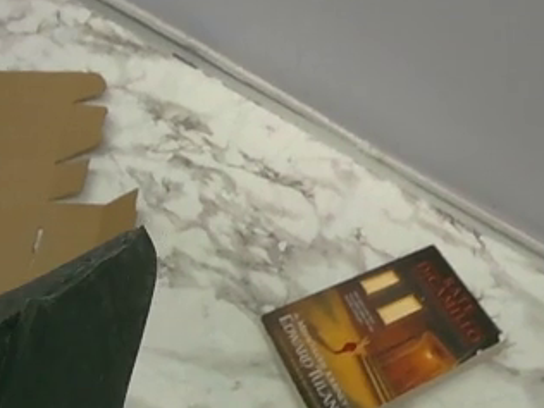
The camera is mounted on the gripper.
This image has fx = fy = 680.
1. What's the range from the camera to the point at (59, 205)? Reply in plain English.
Measured from the camera, the point at (59, 205) is 73.2 cm away.
2. Estimate how far the point at (340, 377) lies from the point at (503, 92) in the physical scene. Reply in plain English.
The point at (503, 92) and the point at (340, 377) sit about 31.1 cm from each other.
3. please estimate depth for the point at (503, 92)
Reply in plain English.
The range from the camera to the point at (503, 92) is 63.4 cm.
4. Camera-to-point at (340, 377) range? Reply in plain English.
Relative to the camera, the point at (340, 377) sits at a depth of 60.6 cm.
